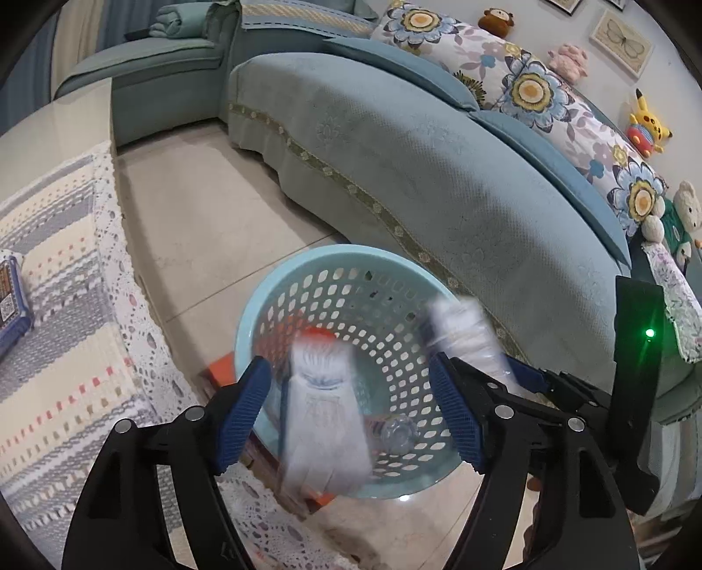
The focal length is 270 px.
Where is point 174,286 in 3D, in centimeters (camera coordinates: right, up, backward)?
(-41.7, 0.9, -54.2)

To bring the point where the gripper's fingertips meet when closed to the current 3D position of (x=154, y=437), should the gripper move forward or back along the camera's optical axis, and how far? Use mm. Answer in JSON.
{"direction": "back", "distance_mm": 71}

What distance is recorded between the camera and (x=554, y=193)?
51.9cm

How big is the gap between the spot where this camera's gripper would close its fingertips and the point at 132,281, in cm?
14.6

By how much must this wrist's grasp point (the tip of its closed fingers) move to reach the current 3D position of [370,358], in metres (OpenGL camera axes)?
(0.033, -0.081, -0.315)

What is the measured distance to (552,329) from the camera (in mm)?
442

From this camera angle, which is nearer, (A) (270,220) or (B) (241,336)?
(B) (241,336)

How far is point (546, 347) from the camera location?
0.469 m

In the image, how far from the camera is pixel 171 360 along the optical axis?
0.120 m

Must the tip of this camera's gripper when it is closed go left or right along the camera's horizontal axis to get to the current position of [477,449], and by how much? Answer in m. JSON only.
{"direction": "right", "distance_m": 0.038}

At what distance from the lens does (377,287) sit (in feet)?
1.175

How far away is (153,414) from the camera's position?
0.321 ft

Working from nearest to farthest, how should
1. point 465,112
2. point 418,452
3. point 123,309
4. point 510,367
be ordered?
point 123,309 < point 510,367 < point 418,452 < point 465,112

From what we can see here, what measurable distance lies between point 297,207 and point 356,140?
33.2 centimetres

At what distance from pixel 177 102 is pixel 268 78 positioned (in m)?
0.499

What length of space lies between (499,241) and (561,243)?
0.139m

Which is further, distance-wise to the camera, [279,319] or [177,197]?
[177,197]

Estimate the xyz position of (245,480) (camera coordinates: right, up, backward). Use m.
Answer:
(-0.051, -0.092, -0.100)

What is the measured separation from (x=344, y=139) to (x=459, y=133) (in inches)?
10.41

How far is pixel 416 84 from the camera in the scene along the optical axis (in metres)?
0.685

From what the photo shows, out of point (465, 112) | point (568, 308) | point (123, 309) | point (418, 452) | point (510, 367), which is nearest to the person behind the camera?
point (123, 309)

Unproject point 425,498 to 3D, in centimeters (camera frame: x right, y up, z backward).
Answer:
(16.3, -45.6, -44.5)

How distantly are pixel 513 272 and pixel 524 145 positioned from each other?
44.7 centimetres

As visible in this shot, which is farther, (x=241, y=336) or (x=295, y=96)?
(x=295, y=96)

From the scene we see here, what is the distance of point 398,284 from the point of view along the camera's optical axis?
347 mm

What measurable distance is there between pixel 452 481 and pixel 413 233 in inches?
22.90

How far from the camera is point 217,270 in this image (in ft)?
1.986
